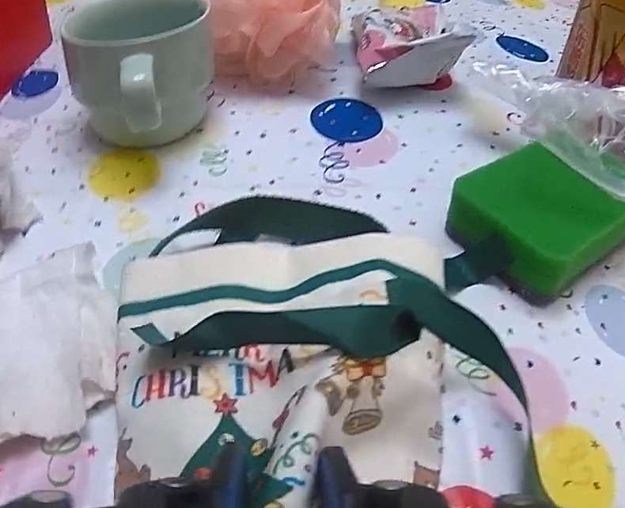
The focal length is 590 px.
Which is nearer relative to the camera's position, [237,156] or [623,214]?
[623,214]

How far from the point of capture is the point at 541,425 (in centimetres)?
20.7

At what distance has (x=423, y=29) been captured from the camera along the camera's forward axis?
1.342ft

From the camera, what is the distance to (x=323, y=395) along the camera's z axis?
0.163 metres

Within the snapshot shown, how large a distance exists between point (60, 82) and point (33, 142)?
7.9 cm

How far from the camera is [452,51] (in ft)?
1.147

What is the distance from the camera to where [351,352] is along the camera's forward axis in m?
0.176

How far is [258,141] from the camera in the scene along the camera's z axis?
333 millimetres

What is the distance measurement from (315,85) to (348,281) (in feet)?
0.716

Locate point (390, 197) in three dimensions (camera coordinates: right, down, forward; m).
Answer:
(0.040, -0.029, 0.301)

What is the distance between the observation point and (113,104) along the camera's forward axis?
286 millimetres

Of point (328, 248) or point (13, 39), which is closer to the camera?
point (328, 248)

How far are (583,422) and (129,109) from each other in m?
0.242

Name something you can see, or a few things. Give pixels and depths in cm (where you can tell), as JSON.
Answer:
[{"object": "snack wrapper", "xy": [409, 46], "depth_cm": 34.3}, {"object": "pink mesh pouf", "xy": [270, 13]}, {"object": "green sponge", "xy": [547, 213], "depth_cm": 24.9}, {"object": "Christmas-print cloth bag", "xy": [288, 351], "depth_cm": 18.2}]

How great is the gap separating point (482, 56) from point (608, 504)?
359 mm

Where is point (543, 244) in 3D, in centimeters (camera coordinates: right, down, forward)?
(9.8, -0.6, 23.7)

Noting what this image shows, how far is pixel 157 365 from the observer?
18.6 centimetres

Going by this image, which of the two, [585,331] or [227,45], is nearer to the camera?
[585,331]
